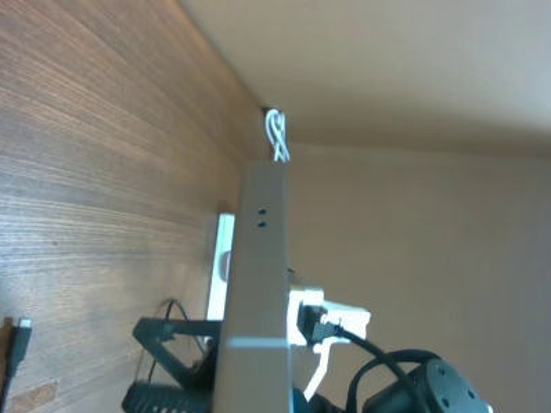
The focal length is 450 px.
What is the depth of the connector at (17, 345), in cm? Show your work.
Actual size ≈ 4.0 cm
Endpoints: (9, 377), (24, 318)
Size in the image = √((24 - 9)² + (377 - 318)²) = 61 px
Depth = focal length · actual size / size in the image = 450 · 4.0 / 61 = 29.5 cm
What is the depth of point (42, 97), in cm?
30.6
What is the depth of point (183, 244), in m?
0.565
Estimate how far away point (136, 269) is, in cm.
45.6
